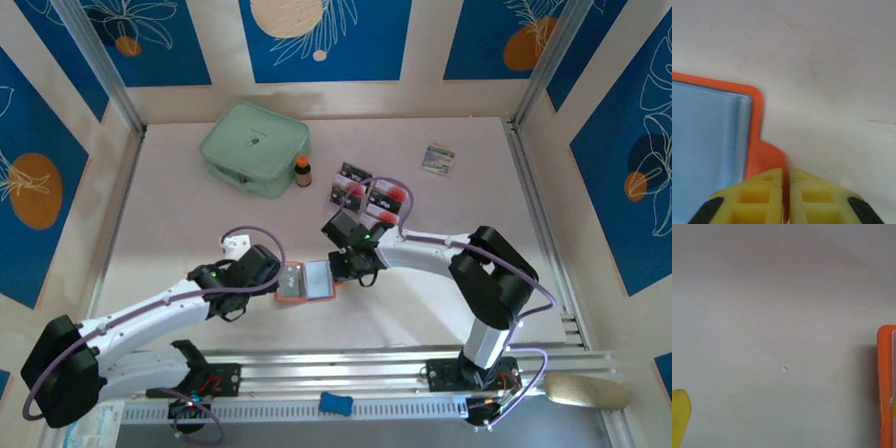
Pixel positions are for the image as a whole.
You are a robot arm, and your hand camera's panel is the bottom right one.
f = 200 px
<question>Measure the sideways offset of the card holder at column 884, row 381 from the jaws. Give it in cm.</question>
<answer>Best guess: 6.8 centimeters right.</answer>
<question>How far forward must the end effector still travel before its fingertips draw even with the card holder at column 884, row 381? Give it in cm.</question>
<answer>Approx. 4.4 centimeters.</answer>
